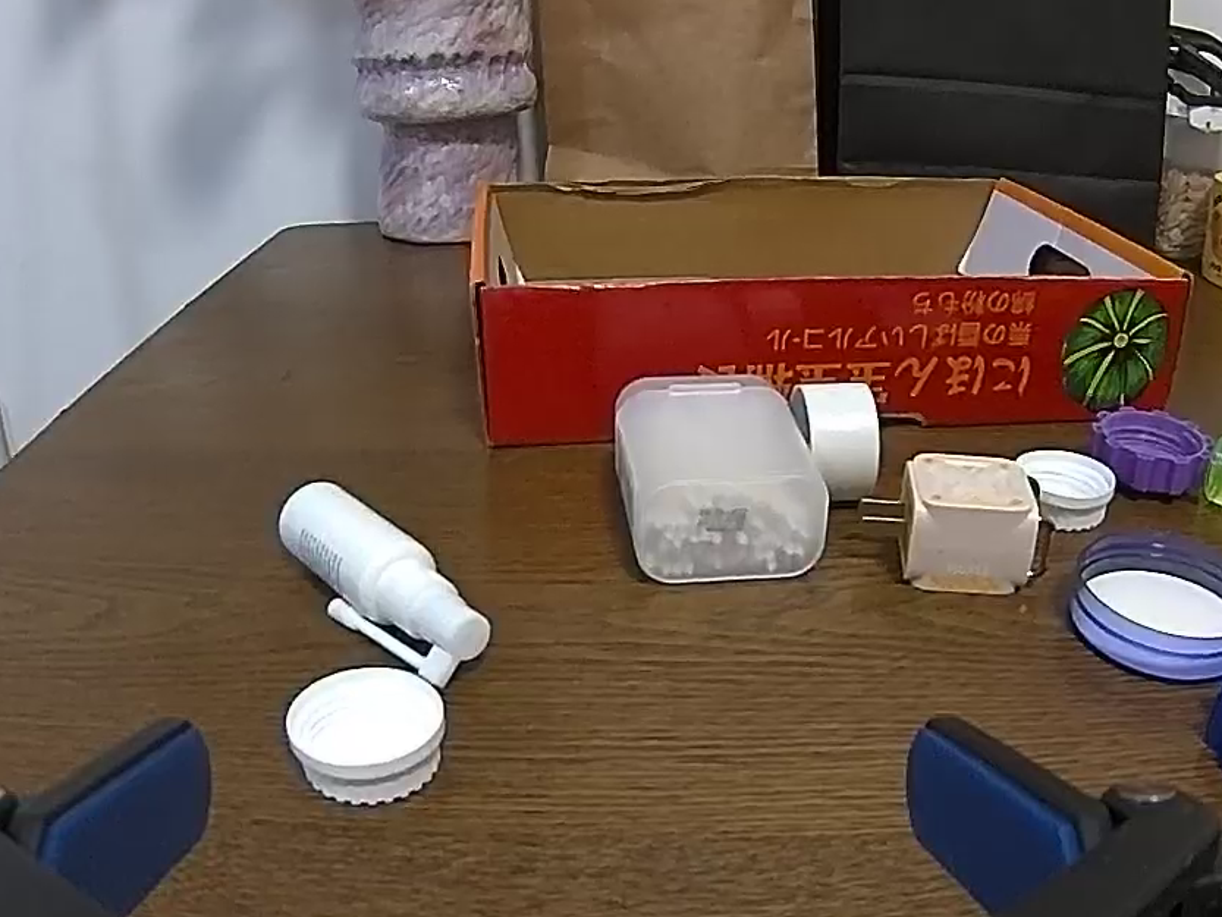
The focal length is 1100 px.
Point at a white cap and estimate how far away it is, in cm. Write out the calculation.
Position in the image: (368, 726)
Edge pixels: (286, 735), (442, 735)
Apparent size = 442 - 286 = 156 px
Actual size ~ 4.1 cm
Depth = focal length * actual size / apparent size = 1100 * 4.1 / 156 = 28.9 cm
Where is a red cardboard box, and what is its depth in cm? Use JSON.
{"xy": [973, 302], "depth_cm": 44.5}
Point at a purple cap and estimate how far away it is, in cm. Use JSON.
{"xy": [1159, 455], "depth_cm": 39.7}
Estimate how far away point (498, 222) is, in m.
0.607
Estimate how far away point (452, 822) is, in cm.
26.4
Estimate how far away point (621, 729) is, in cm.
29.7
